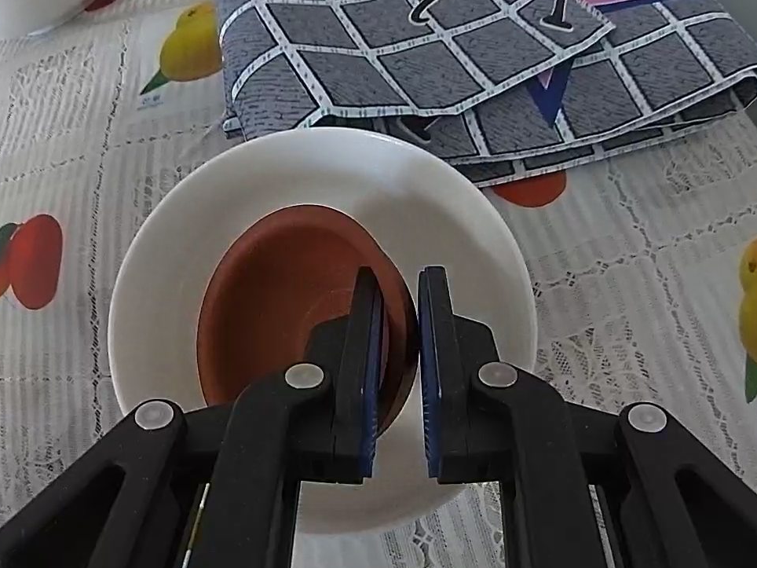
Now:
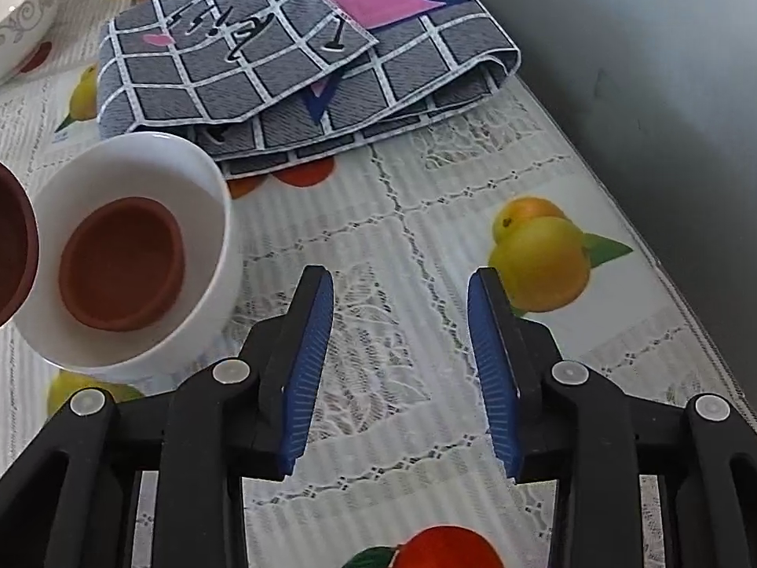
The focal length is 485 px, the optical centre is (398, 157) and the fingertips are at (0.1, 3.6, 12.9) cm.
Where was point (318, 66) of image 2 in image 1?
[547, 48]
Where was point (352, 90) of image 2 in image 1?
[587, 85]
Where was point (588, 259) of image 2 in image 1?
out of view
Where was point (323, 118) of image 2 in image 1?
[558, 119]
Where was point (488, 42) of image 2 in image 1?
[747, 53]
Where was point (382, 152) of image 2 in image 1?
[619, 168]
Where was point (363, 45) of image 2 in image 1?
[598, 28]
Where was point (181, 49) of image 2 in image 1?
out of view
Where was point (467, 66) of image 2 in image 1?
[733, 80]
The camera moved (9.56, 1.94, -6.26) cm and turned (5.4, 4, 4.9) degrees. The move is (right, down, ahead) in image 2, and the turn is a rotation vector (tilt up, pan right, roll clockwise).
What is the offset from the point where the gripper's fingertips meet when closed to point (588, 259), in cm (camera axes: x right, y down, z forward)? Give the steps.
Same point in image 1: out of view, so can't triangulate
Depth by eye ≈ 22.0 cm
Right of the camera ≈ 9.2 cm
Down from the camera ≈ 5.0 cm
Offset = (right, down, depth) − fingertips = (9.2, 5.0, 22.0) − (0.1, 3.6, 12.9) = (9.1, 1.4, 9.1) cm
If I closed now, would that point be between the fingertips? no
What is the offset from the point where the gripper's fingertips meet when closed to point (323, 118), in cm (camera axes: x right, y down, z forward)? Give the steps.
Same point in image 1: (558, 119)
Lens distortion: small
Without the rotation = (558, 119) rotated by (-5.4, -4, -4.9) degrees = (519, 153)
Parallax in x = 519 − 323 = 196 px
Pixels from centre = 519 − 398 = 121 px
Depth = (focal length × move right − pixels from centre × move ahead) / parallax = (485 × 9.56 − 121 × (-6.26)) / 196 = (4636.6 − (-757.46)) / 196 = 5394.06 / 196 = 27.5 cm
Right of the camera ≈ -4.4 cm
Down from the camera ≈ -2.3 cm
Offset = (right, down, depth) − fingertips = (-4.4, -2.3, 27.5) − (0.1, 3.6, 12.9) = (-4.5, -5.9, 14.6) cm
If I closed now, would that point be between the fingertips? no
